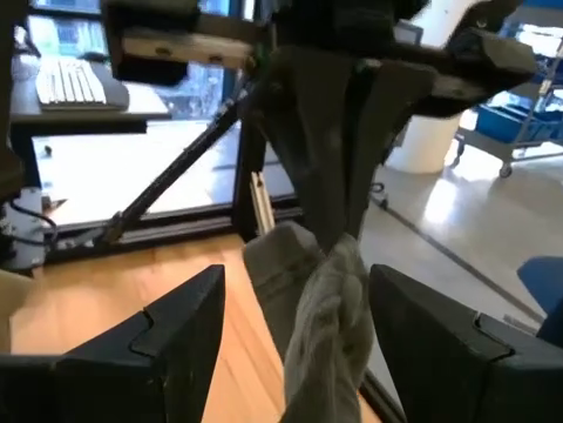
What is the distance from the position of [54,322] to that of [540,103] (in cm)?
431.7

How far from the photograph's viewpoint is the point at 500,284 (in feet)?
7.216

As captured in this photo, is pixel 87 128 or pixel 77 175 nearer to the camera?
pixel 77 175

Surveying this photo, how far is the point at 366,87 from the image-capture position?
6.06 inches

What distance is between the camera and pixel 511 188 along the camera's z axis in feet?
11.742

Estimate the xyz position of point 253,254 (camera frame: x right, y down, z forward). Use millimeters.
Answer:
(-13, 20, 175)

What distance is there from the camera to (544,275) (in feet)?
4.187

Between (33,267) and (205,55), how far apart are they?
466 millimetres

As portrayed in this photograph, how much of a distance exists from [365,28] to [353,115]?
0.033m

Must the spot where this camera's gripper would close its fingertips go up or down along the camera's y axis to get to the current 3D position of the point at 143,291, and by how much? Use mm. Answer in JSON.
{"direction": "down", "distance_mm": 88}

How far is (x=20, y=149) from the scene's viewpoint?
0.777 metres

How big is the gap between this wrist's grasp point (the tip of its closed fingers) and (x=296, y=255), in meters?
0.056

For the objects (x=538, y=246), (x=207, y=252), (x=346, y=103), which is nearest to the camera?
(x=346, y=103)

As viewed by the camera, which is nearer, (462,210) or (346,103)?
(346,103)

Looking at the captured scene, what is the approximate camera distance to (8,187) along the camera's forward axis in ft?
1.414

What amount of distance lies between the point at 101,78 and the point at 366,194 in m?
1.125

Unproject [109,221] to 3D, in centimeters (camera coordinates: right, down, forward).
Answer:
(-24.9, 1.4, 53.9)

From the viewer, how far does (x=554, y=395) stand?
0.159 ft

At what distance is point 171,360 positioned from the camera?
0.060m

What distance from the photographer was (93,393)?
1.45 inches

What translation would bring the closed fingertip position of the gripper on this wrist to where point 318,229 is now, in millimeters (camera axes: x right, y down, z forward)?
(10, -13, 49)

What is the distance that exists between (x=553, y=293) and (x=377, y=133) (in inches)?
53.86

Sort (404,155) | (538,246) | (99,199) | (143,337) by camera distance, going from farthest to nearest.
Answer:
1. (404,155)
2. (538,246)
3. (99,199)
4. (143,337)

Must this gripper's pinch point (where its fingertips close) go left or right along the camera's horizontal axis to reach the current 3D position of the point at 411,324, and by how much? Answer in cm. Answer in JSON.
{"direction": "right", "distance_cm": 2.2}

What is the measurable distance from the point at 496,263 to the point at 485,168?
1.895 m

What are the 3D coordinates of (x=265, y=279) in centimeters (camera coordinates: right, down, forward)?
(-0.7, 3.1, 17.2)

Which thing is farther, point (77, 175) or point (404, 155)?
point (404, 155)
